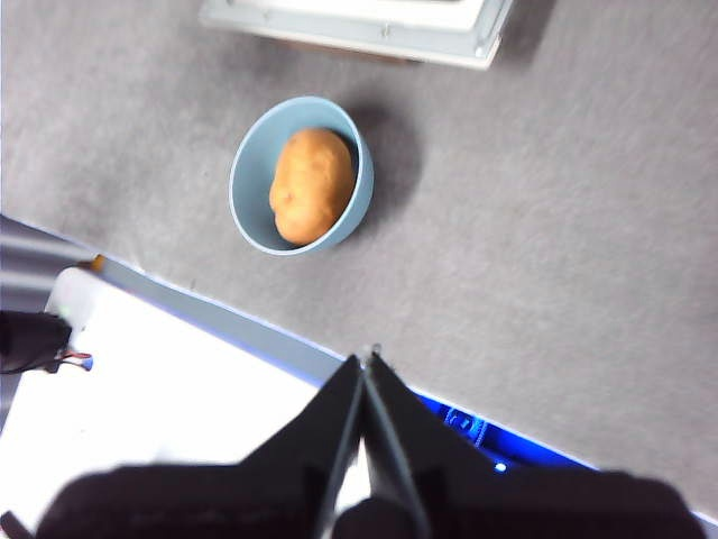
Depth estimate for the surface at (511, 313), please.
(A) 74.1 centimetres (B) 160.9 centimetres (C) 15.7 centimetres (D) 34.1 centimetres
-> D
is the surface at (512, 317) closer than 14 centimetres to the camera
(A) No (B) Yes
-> A
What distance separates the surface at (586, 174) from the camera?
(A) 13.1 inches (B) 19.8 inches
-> A
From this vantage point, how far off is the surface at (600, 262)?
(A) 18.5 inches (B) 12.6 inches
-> B
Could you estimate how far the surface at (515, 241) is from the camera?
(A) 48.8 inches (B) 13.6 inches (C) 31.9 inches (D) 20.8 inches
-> B
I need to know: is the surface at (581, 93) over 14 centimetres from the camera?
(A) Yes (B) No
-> A
